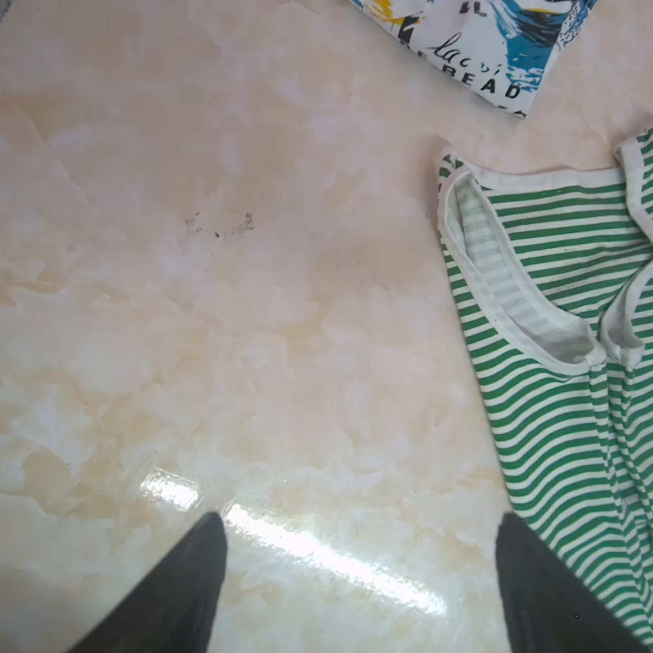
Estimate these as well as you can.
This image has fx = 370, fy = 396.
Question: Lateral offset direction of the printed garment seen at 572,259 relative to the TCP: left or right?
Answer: right

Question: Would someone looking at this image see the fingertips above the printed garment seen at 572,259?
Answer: no

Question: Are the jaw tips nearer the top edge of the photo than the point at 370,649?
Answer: yes

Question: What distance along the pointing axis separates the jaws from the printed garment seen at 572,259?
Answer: roughly 8 in

